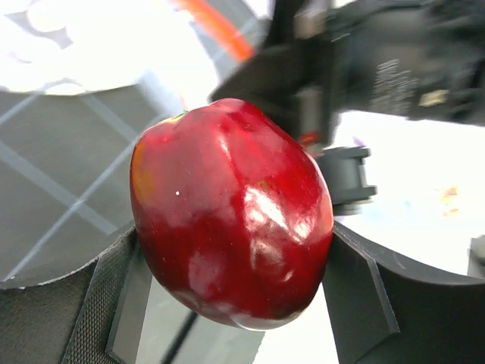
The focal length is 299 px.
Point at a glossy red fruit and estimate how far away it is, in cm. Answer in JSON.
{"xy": [231, 212], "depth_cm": 8.7}
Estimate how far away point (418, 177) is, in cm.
70.9
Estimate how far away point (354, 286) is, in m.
0.096
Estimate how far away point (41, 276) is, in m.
0.073
